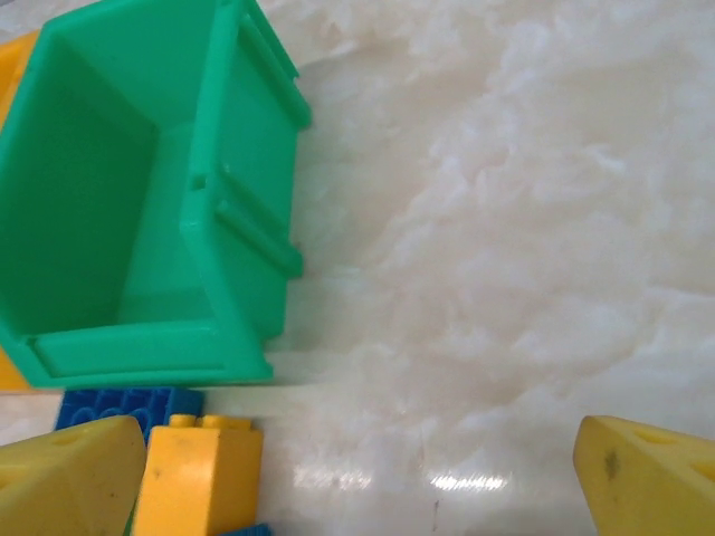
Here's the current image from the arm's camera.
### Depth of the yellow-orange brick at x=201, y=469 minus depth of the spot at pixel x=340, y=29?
Approximately -11.0 cm.

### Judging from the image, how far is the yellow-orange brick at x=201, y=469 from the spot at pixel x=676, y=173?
~21.3 cm

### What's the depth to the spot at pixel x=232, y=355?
Its depth is about 16.3 cm.

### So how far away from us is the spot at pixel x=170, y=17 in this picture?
Approximately 21.0 cm.

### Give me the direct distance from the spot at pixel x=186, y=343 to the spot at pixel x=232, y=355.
Close to 2.0 cm.

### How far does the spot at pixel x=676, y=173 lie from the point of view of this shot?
Roughly 17.0 cm.

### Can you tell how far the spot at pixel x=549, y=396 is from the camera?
Close to 15.7 cm.

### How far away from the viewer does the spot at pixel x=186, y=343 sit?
Depth: 16.8 cm.

